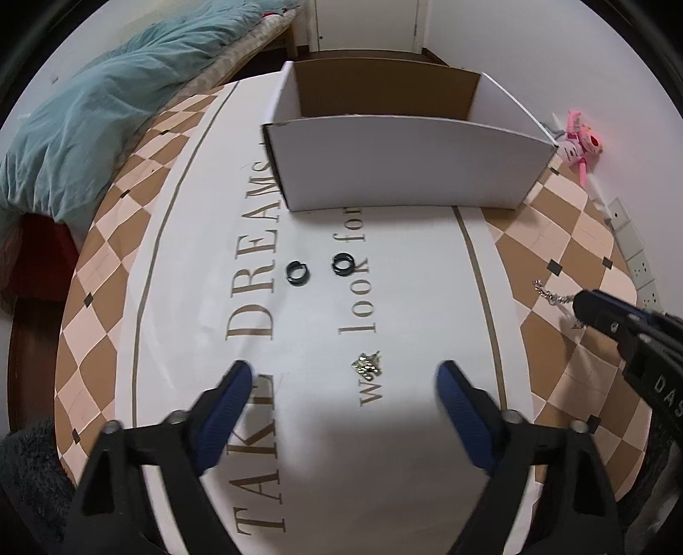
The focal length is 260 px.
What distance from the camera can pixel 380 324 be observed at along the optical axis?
138 mm

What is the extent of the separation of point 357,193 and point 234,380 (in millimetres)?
127

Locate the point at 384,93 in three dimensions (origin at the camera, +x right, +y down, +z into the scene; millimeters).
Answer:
(37, -177, 185)

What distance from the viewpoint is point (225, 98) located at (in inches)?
10.41

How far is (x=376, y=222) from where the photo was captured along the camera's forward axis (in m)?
0.165

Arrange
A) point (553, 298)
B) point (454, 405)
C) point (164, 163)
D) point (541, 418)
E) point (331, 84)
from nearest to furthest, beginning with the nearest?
point (454, 405), point (541, 418), point (553, 298), point (331, 84), point (164, 163)

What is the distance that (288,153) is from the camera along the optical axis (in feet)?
0.404

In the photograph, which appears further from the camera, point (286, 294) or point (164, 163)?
point (164, 163)

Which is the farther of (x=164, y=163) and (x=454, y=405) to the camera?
(x=164, y=163)

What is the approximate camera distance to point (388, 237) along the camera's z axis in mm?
160

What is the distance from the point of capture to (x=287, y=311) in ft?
0.464

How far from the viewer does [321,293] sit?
0.477 ft

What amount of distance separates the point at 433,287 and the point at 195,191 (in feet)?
0.650

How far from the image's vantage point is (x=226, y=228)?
0.166 m

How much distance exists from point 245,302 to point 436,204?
141 mm

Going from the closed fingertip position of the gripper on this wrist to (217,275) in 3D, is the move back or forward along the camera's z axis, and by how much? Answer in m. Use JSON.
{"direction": "forward", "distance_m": 0.021}

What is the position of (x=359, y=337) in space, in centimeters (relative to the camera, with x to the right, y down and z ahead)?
(0.8, 2.4, 13.5)

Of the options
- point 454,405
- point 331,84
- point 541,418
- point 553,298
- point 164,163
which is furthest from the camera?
point 164,163

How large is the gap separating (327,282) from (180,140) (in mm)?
259

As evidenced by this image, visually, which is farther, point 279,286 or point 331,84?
point 331,84

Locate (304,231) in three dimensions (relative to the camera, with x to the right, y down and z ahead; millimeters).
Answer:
(-25, -37, 163)

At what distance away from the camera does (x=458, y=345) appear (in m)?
0.132

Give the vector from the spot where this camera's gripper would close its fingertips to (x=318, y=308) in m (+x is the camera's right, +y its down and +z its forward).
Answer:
(-0.013, -0.025, 0.012)

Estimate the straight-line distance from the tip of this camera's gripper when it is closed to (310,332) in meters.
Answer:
0.022

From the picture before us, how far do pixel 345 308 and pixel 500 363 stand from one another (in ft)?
0.313

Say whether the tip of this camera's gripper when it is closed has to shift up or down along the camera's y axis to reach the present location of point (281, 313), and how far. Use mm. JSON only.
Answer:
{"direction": "up", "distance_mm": 22}

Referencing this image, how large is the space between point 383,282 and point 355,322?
1.10 inches
